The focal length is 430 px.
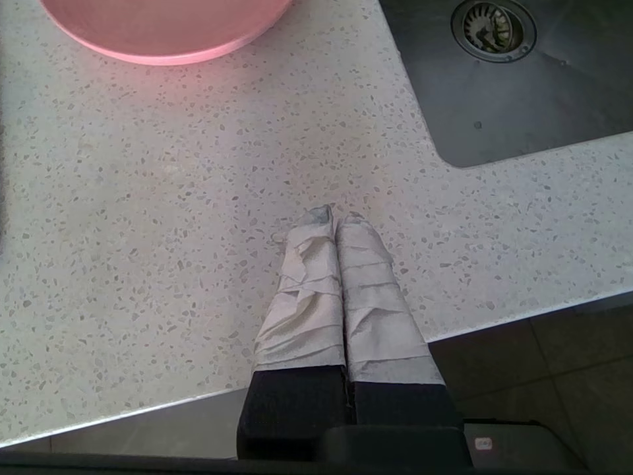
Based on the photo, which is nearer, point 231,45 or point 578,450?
point 231,45

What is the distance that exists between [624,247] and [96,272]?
0.323 meters

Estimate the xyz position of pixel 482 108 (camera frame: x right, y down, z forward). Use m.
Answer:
(0.112, -0.087, 0.299)

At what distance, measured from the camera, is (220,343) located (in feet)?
0.810

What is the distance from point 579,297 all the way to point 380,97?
178 mm

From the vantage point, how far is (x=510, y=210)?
0.271 metres

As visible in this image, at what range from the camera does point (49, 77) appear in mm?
298

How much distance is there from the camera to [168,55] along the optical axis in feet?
0.889

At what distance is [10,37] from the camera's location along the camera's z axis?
30.8 cm

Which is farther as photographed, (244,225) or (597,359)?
(597,359)

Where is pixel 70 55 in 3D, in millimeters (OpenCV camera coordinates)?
(-181, -135, 305)

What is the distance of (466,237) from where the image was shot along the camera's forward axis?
0.862 ft

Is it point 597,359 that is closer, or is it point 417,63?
point 417,63

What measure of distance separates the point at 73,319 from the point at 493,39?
0.342 metres

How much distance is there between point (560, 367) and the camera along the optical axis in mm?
1122

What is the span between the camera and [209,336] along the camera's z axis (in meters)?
0.248

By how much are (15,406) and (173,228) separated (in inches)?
5.33

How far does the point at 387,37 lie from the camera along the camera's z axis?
0.321 meters

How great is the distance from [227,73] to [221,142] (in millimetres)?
56

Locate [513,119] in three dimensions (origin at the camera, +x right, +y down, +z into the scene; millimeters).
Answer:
(132, -79, 298)

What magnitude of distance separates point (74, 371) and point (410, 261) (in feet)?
0.682
